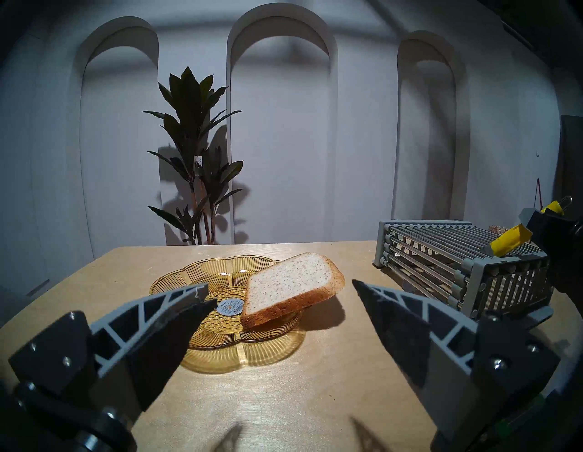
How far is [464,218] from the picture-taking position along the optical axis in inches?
72.82

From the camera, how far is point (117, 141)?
1.559 metres

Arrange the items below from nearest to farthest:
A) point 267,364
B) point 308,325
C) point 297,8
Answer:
point 267,364 → point 308,325 → point 297,8

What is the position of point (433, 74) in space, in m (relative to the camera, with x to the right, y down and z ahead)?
(1.336, -1.367, 1.738)

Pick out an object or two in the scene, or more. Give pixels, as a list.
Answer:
- amber glass plate (201, 277)

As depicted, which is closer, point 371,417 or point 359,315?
point 371,417

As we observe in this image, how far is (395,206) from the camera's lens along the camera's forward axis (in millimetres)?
1956

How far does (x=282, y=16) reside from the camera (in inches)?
58.60

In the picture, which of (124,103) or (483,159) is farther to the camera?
(483,159)

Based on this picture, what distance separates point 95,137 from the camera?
152.6cm

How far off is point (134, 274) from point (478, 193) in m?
2.537

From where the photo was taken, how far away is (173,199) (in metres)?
1.543

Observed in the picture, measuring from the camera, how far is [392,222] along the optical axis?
16.04 inches

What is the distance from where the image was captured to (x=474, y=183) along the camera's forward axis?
179.0 centimetres

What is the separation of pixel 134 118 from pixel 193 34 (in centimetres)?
76.7

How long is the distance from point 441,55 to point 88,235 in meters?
3.594

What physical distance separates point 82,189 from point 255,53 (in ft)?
5.889

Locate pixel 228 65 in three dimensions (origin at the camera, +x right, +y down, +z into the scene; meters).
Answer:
(-0.416, -1.113, 1.434)
